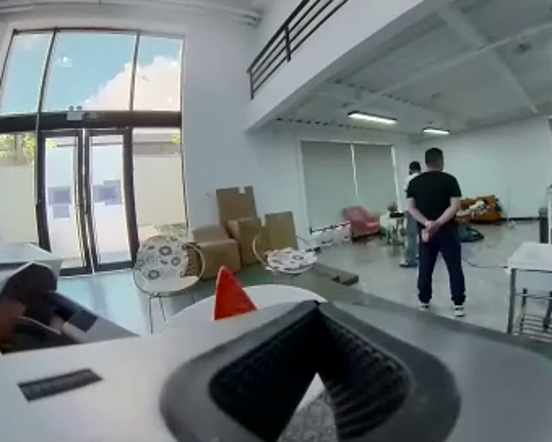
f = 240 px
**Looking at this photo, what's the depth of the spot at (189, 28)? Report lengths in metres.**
3.465 m

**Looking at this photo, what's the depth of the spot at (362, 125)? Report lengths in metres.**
4.880 m

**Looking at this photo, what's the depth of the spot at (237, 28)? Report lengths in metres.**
3.747 m

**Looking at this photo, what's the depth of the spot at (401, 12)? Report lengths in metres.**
1.157 m

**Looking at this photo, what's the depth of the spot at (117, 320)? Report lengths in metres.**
2.185 m

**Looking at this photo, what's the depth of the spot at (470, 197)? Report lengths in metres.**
4.323 m

